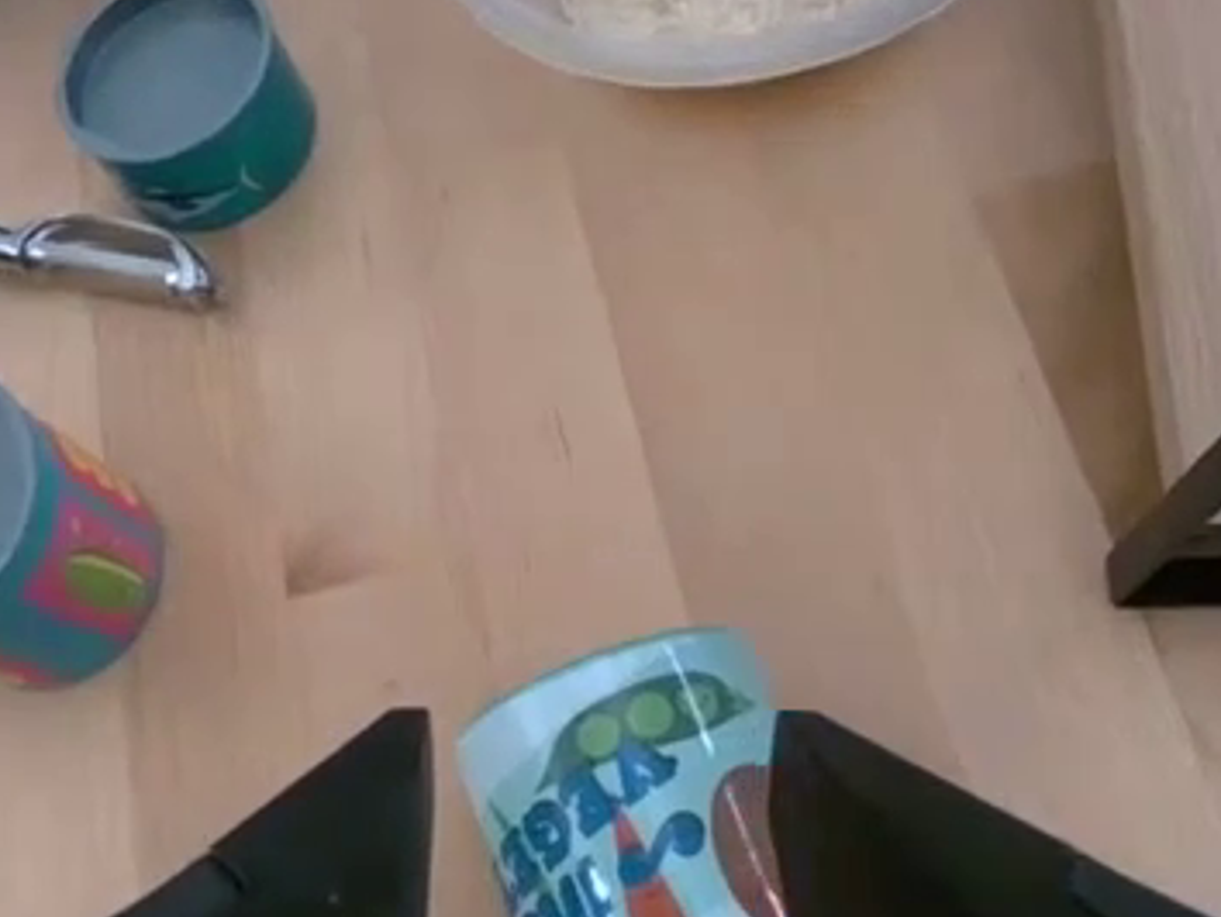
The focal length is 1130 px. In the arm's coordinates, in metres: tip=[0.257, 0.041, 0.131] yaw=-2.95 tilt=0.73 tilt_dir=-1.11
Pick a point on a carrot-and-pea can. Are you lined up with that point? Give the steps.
Carrot-and-pea can: at (619, 753)
Spot straight below the gripper: (686, 861)
Error right in the picture ≈ -0.011 m
Error up in the picture ≈ 0.018 m
Picture right, in the arm's axes = (cos(yaw), sin(yaw)) = (cos(-2.95), sin(-2.95)) = (-0.982, -0.190)
Picture up, in the arm's axes = (-sin(yaw), cos(yaw)) = (0.190, -0.982)
Move = error right × picture right + error up × picture up = -0.011 × (-0.982, -0.190) + 0.018 × (0.190, -0.982) = (0.014, -0.016) m
Target = tip + move = (0.257, 0.041) + (0.014, -0.016) = (0.271, 0.025) m
Distance to move = √(0.014² + (-0.016)²) = 0.021 m
Lined up (within 0.02 m)? 0.021 ≥ 0.02, so no
